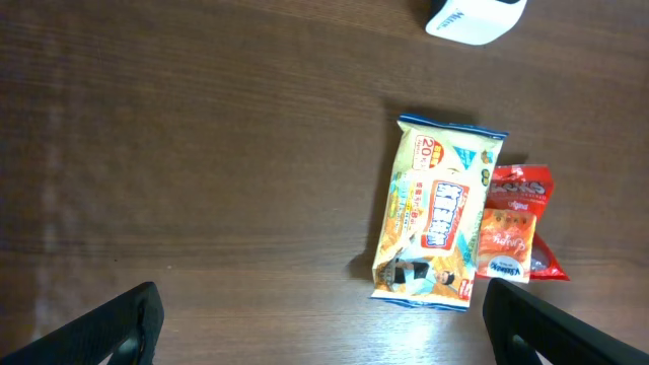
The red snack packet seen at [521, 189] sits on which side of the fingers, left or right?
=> right
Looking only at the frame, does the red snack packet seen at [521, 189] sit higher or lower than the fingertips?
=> higher
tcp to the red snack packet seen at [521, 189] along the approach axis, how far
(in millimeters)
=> 297 millimetres
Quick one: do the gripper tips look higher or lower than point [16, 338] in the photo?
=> higher
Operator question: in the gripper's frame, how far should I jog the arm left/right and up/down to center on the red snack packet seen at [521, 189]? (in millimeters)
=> right by 247 millimetres, then down by 116 millimetres
